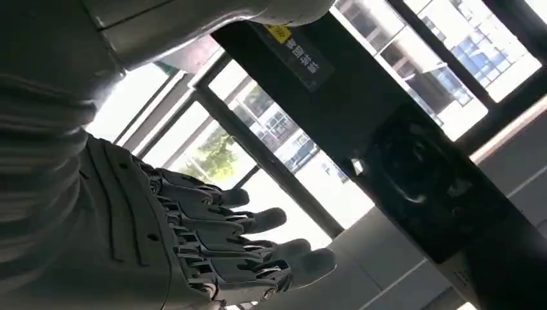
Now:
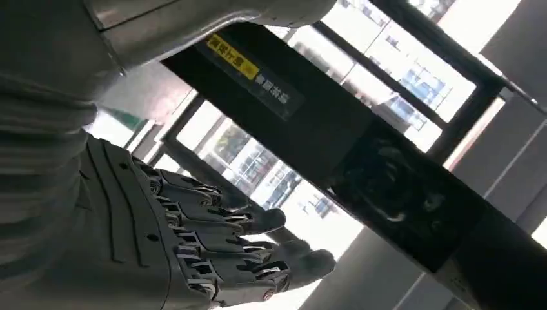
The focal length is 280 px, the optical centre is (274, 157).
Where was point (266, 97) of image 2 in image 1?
[295, 65]
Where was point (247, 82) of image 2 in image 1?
[277, 45]
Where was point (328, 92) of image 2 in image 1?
[358, 66]
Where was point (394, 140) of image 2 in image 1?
[424, 122]
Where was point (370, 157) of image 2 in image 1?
[395, 140]
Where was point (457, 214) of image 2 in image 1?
[475, 211]
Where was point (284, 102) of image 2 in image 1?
[312, 71]
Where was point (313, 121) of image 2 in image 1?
[341, 96]
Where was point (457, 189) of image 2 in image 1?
[482, 186]
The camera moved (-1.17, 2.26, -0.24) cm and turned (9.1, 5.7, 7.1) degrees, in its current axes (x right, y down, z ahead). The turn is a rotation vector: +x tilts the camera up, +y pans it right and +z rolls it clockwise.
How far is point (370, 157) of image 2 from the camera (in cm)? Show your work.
In image 1: (395, 140)
Lens distortion: small
With the camera's turn undone = (395, 140) rotated by (-9.1, -5.7, -7.1) degrees = (363, 172)
Disparity in y = 172 − 157 = 15 px
Pixels from centre = 172 − 157 = 15 px
Depth = (focal length × move down − pixels from centre × move ahead) ÷ disparity = (280 × 2.26 − 15 × (-0.24)) ÷ 15 = (632.8 − (-3.6)) ÷ 15 = 636.4 ÷ 15 = 42.4 cm
